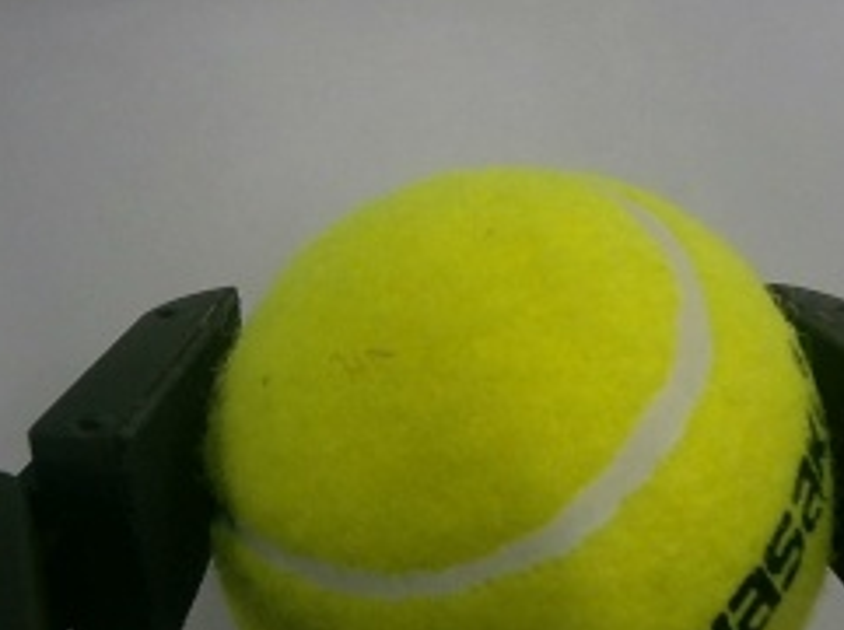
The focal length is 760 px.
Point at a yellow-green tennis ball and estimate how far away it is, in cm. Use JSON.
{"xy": [520, 453], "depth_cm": 6.4}
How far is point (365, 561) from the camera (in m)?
0.07
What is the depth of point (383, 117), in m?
0.14
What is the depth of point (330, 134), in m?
0.14
